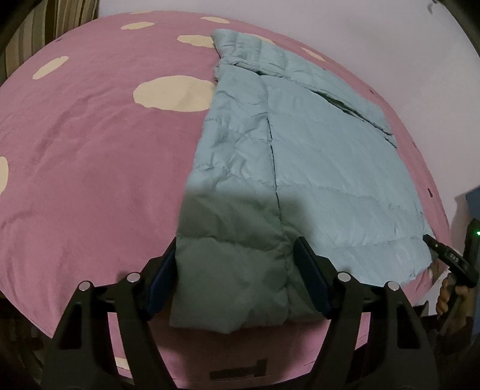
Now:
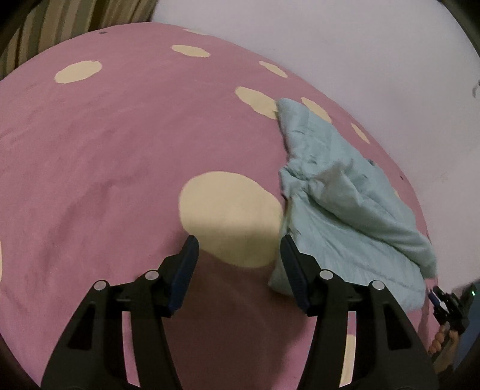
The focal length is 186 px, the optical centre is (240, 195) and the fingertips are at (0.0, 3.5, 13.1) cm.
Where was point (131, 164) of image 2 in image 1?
[101, 86]
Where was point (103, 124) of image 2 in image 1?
[79, 78]
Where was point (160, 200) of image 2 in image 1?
[120, 95]
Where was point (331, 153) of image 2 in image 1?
[261, 54]
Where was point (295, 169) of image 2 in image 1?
[222, 62]
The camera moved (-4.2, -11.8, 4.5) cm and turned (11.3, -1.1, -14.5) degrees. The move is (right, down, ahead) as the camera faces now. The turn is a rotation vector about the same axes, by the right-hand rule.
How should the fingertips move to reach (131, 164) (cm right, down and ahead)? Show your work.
Match in image 1: (101, 86)
Lens distortion: too large to triangulate
Depth ≈ 14.1 cm
Right of the camera ≈ -9.6 cm
Down from the camera ≈ -2.7 cm
Offset = (right, down, depth) - fingertips = (-9.6, -2.7, 14.1) - (0.0, 3.5, 13.1) = (-9.6, -6.2, 1.0) cm
Between the fingers? no
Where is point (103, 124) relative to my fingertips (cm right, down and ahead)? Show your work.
Match in image 1: (79, 78)
Lens distortion: too large to triangulate
Depth ≈ 14.7 cm
Right of the camera ≈ -14.5 cm
Down from the camera ≈ -7.6 cm
Offset = (right, down, depth) - fingertips = (-14.5, -7.6, 14.7) - (0.0, 3.5, 13.1) = (-14.5, -11.1, 1.6) cm
Between the fingers? no
